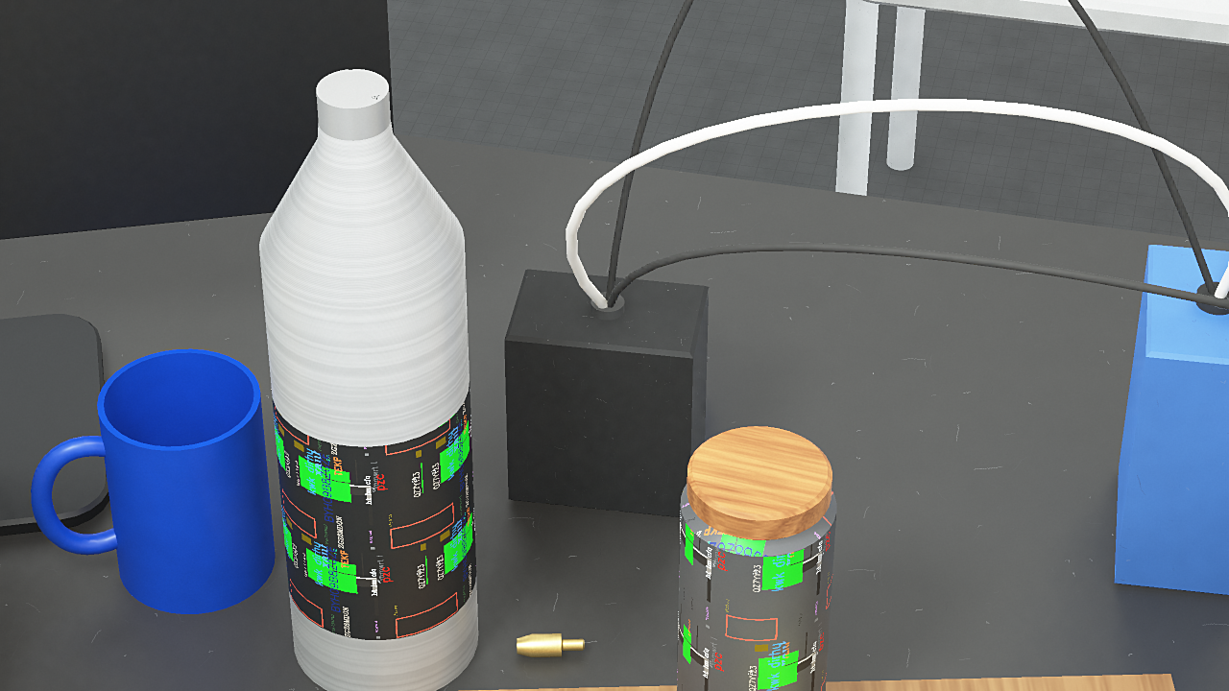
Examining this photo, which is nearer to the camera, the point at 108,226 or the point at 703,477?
the point at 703,477

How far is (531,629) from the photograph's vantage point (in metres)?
1.444

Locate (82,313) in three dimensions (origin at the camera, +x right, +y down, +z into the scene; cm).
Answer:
(-28.9, -1.7, 164.0)

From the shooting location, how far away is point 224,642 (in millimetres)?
1436

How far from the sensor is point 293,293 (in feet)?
4.162

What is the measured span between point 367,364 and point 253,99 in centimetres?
23.1

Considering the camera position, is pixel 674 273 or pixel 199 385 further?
pixel 674 273

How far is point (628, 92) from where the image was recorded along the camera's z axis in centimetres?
326.7

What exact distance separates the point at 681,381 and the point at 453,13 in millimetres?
1993

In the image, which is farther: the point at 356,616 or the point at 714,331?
the point at 714,331

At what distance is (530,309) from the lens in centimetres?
147.0

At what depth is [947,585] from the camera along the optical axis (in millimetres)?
1469

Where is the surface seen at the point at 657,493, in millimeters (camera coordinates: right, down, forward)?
(21, 74, 1498)

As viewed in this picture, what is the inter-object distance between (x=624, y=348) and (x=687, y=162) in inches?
68.01

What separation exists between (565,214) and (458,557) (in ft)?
1.252

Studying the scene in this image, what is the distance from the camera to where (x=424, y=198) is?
1273mm

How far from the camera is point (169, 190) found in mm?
1484
